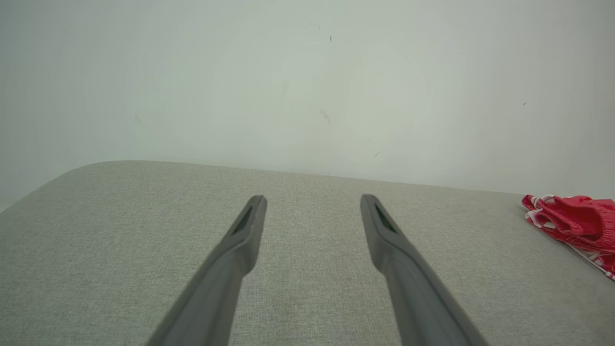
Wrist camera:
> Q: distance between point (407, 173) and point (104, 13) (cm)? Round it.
76
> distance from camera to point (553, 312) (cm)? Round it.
22
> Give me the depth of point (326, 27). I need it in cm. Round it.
47
